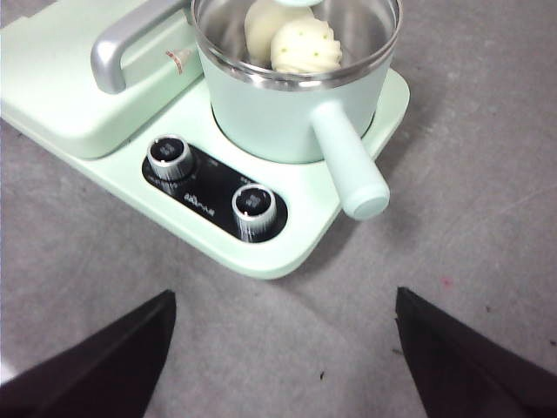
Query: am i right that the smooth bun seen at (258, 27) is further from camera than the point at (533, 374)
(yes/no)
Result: yes
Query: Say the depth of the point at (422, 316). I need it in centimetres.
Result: 10.1cm
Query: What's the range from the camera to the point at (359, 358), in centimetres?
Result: 30.7cm
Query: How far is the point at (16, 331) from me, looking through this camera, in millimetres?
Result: 312mm
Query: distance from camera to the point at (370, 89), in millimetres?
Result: 293mm
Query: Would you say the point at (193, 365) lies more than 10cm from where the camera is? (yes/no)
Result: yes
